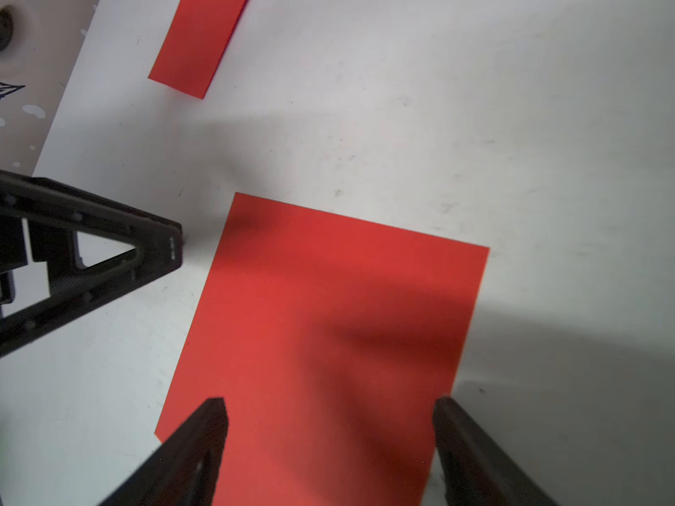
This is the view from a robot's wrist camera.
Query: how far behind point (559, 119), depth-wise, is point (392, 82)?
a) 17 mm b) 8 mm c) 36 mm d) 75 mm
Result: c
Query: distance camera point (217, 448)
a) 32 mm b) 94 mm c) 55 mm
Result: b
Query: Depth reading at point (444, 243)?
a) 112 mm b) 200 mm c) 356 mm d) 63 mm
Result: a
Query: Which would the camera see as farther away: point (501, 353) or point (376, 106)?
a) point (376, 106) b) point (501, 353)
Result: a
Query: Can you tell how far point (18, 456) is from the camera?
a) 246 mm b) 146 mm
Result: a
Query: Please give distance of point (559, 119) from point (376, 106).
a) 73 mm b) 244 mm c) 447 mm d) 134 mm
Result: a
